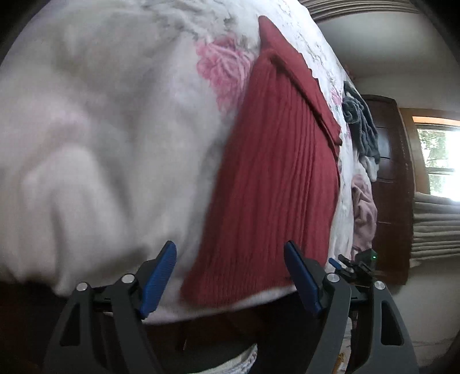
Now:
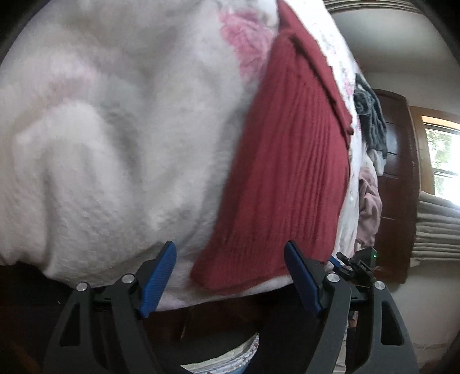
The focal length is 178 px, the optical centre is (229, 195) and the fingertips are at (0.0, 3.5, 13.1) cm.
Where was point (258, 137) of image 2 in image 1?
[237, 164]
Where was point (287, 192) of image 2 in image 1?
[270, 212]
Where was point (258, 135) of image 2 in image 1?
[237, 162]
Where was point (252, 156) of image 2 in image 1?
[232, 183]
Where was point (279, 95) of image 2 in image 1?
[259, 119]
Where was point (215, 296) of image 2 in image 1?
[207, 309]
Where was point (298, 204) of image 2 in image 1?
[284, 221]
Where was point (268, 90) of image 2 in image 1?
[247, 116]
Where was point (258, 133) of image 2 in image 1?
[237, 160]
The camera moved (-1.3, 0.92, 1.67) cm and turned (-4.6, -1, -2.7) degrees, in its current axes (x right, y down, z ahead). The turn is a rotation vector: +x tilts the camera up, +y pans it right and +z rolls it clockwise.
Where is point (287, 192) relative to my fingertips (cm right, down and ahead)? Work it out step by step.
In image 1: (270, 212)
Lens distortion: too large to triangulate
Depth by eye ≈ 19.4 cm
Right of the camera ≈ 6.5 cm
Down from the camera ≈ -0.3 cm
From the fingertips = (right, down, depth) - fingertips = (6.5, -0.3, 19.4) - (0.0, 3.5, 13.1) = (6.5, -3.8, 6.3) cm
Between the fingers? no
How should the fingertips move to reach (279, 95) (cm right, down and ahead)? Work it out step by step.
In image 1: (259, 119)
Lens distortion: too large to triangulate
Depth by eye ≈ 16.0 cm
Right of the camera ≈ 5.3 cm
Down from the camera ≈ -10.5 cm
From the fingertips = (right, down, depth) - fingertips = (5.3, -10.5, 16.0) - (0.0, 3.5, 13.1) = (5.3, -14.0, 2.9) cm
Between the fingers? no
